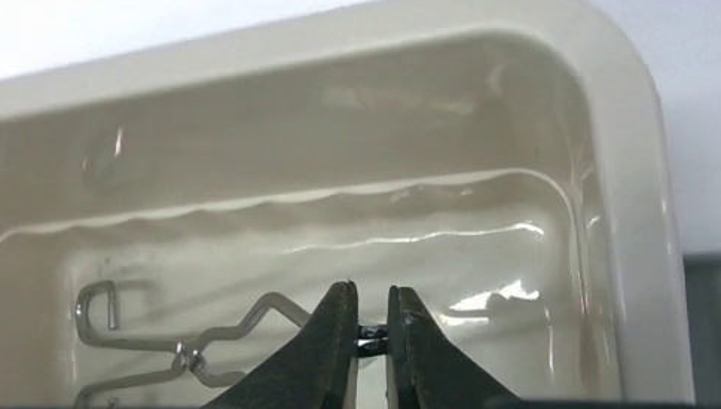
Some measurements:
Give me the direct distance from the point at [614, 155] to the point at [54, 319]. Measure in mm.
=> 288 mm or so.
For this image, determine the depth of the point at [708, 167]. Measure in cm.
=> Somewhere near 23.8 cm.
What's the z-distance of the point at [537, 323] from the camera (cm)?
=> 24.7 cm, roughly.
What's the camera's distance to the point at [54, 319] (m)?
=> I'd say 0.321 m.
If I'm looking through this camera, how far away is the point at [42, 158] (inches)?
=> It's roughly 9.0 in from the lens.
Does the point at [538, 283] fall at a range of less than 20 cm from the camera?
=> no
